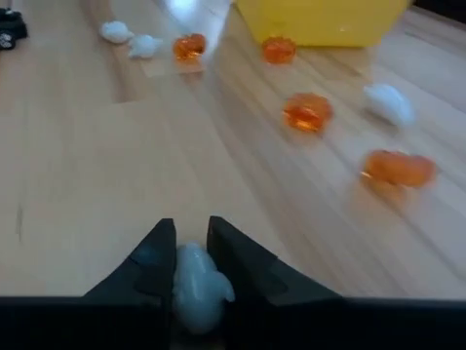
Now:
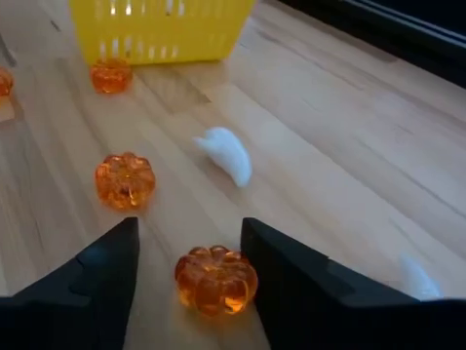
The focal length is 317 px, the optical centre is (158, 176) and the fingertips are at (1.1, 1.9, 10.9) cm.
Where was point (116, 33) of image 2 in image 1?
[288, 18]
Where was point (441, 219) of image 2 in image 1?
out of view
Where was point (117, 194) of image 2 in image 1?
[302, 120]
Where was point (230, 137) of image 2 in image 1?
[392, 90]
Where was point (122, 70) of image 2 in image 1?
[290, 46]
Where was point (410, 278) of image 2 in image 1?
out of view
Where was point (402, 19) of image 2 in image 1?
out of view
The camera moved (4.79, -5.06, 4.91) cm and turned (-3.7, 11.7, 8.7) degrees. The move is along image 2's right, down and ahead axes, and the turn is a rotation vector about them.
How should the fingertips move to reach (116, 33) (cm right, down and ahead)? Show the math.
In image 1: (288, 18)
Lens distortion: small
Without the rotation = (288, 18) rotated by (3.7, -11.7, -8.7) degrees = (195, -12)
Shift in x = 195 - 116 = 79 px
Pixels from centre = 195 - 158 = 37 px
Depth = (focal length × move right - pixels from centre × move ahead) / shift = (317 × 4.79 - 37 × 4.91) / 79 = (1518.43 - 181.67) / 79 = 1336.76 / 79 = 16.9 cm
Right of the camera = (x - centre x) × depth / focal length = (116 - 158) × 16.9 / 317 = -2.2 cm
Down from the camera = (y - centre y) × depth / focal length = (33 - 176) × 16.9 / 317 = -7.6 cm
Offset = (right, down, depth) - fingertips = (-2.2, -7.6, 16.9) - (1.1, 1.9, 10.9) = (-3.3, -9.5, 6.0) cm
Between the fingers? no
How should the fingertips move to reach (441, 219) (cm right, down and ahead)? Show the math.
In image 1: out of view, so can't triangulate
Estimated depth ≈ 11.7 cm
Right of the camera ≈ 10.6 cm
Down from the camera ≈ 1.6 cm
Offset = (right, down, depth) - fingertips = (10.6, 1.6, 11.7) - (1.1, 1.9, 10.9) = (9.5, -0.3, 0.8) cm
Between the fingers? no
